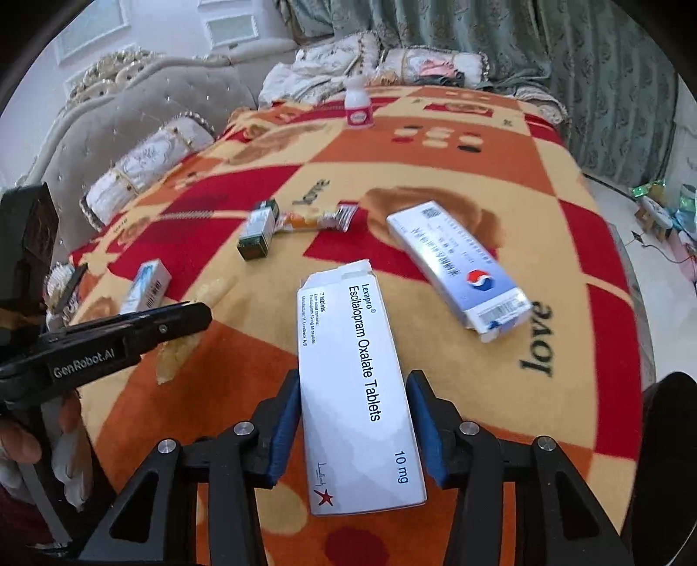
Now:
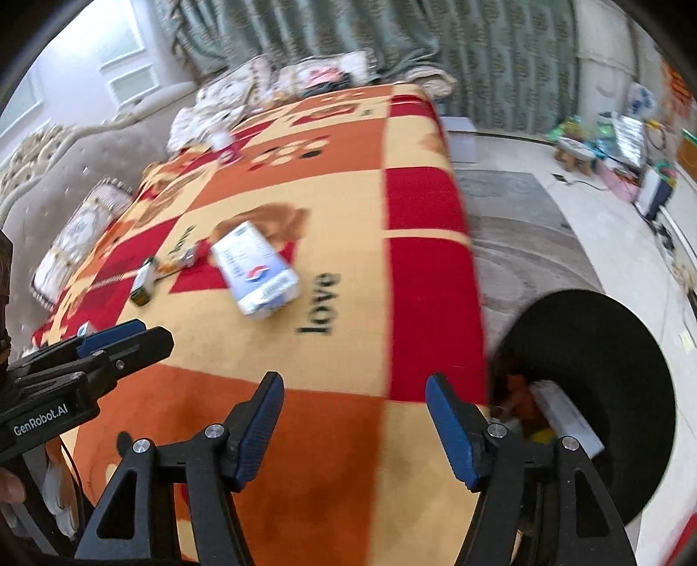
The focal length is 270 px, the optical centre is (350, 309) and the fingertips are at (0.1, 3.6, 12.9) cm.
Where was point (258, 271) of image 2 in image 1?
[480, 277]
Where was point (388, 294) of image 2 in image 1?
[593, 346]
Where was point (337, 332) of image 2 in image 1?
[558, 376]
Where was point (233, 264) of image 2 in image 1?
[437, 253]
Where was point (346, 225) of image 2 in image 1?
[544, 251]
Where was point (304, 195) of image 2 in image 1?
[481, 195]
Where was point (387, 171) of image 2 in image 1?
[561, 202]
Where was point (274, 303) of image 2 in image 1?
[506, 326]
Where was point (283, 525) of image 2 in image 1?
out of view
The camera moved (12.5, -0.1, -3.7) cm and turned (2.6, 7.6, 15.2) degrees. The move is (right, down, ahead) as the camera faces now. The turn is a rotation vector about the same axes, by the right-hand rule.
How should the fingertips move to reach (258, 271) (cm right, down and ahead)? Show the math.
In image 1: (480, 277)
Lens distortion: too large to triangulate
Estimated depth ≈ 20.0 cm
Right of the camera ≈ -7.2 cm
Down from the camera ≈ -3.0 cm
Offset = (right, down, depth) - fingertips = (-7.2, -3.0, 20.0) - (0.1, 3.6, 12.9) = (-7.3, -6.6, 7.1) cm
Between the fingers? no
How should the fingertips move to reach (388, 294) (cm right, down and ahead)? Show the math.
In image 1: (593, 346)
Lens distortion: too large to triangulate
Estimated depth ≈ 18.4 cm
Right of the camera = (x - centre x) · depth / focal length = (388 - 350) · 18.4 / 270 = 2.6 cm
Down from the camera = (y - centre y) · depth / focal length = (294 - 309) · 18.4 / 270 = -1.0 cm
Offset = (right, down, depth) - fingertips = (2.6, -1.0, 18.4) - (0.1, 3.6, 12.9) = (2.5, -4.6, 5.5) cm
Between the fingers? no
